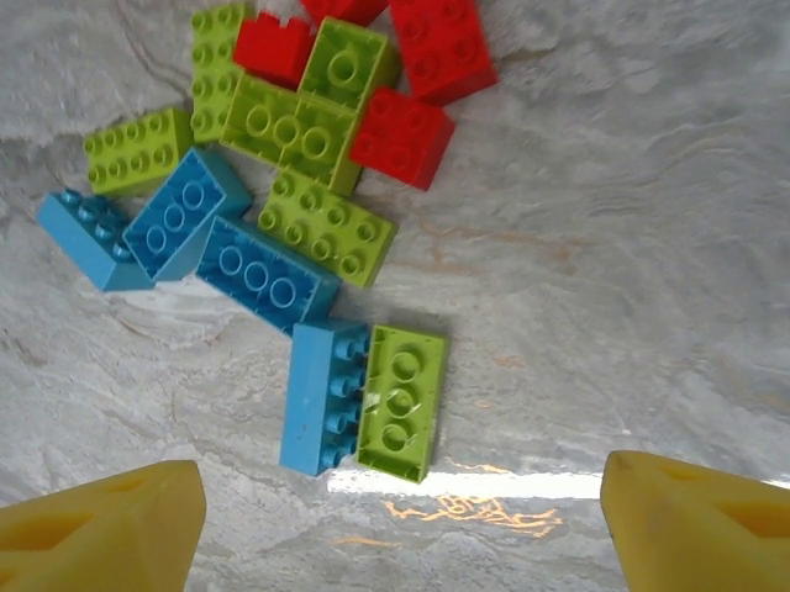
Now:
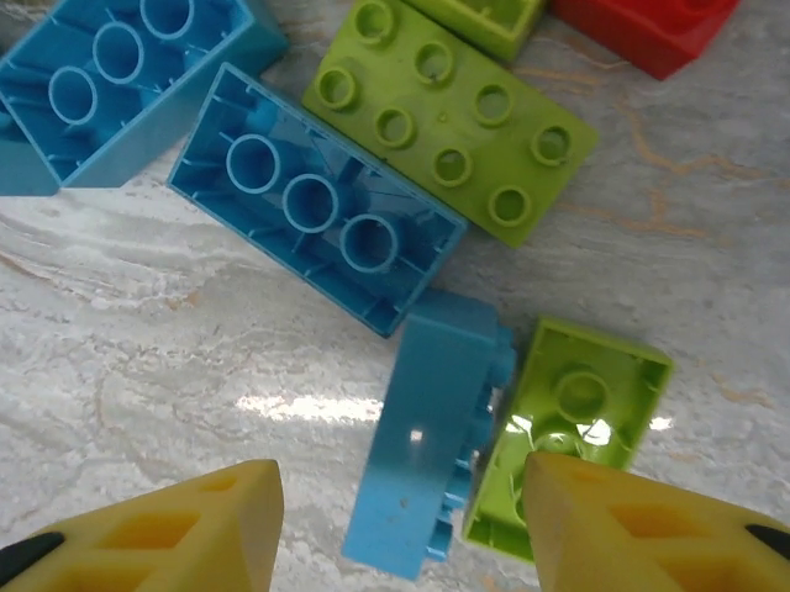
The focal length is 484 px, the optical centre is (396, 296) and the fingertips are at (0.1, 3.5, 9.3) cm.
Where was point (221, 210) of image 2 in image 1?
[219, 284]
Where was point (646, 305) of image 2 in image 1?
[443, 312]
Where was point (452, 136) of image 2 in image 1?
[320, 234]
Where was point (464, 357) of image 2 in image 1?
[319, 342]
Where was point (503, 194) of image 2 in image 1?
[345, 260]
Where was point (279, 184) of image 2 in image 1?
[242, 269]
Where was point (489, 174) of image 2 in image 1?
[339, 251]
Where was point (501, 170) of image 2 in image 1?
[344, 248]
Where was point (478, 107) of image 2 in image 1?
[329, 220]
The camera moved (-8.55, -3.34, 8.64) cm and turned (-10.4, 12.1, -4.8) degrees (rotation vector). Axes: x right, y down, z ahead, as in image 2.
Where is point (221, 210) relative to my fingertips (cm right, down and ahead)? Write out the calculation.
In image 1: (219, 284)
Lens distortion: small
With the camera's turn undone = (219, 284) rotated by (10.4, -12.1, 4.8) degrees = (90, 166)
Disparity in x = 90 - 221 = -131 px
Pixels from centre = 90 - 396 = -306 px
Depth = (focal length * move right - pixels from centre * move ahead) / disparity = (484 * (-8.55) - (-306) * 8.64) / (-131) = (-4138.2 - (-2643.84)) / (-131) = -1494.36 / (-131) = 11.4 cm
Right of the camera = (x - centre x) * depth / focal length = (221 - 396) * 11.4 / 484 = -4.1 cm
Down from the camera = (y - centre y) * depth / focal length = (210 - 296) * 11.4 / 484 = -2.0 cm
Offset = (right, down, depth) - fingertips = (-4.1, -2.0, 11.4) - (0.1, 3.5, 9.3) = (-4.2, -5.5, 2.1) cm
Between the fingers? no
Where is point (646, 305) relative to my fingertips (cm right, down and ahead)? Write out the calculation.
In image 1: (443, 312)
Lens distortion: small
With the camera's turn undone = (443, 312) rotated by (10.4, -12.1, 4.8) degrees = (342, 223)
Disparity in x = 342 - 646 = -304 px
Pixels from centre = 342 - 396 = -54 px
Depth = (focal length * move right - pixels from centre * move ahead) / disparity = (484 * (-8.55) - (-54) * 8.64) / (-304) = (-4138.2 - (-466.56)) / (-304) = -3671.64 / (-304) = 12.1 cm
Right of the camera = (x - centre x) * depth / focal length = (646 - 396) * 12.1 / 484 = 6.2 cm
Down from the camera = (y - centre y) * depth / focal length = (305 - 296) * 12.1 / 484 = 0.2 cm
Offset = (right, down, depth) - fingertips = (6.2, 0.2, 12.1) - (0.1, 3.5, 9.3) = (6.1, -3.3, 2.8) cm
Between the fingers? no
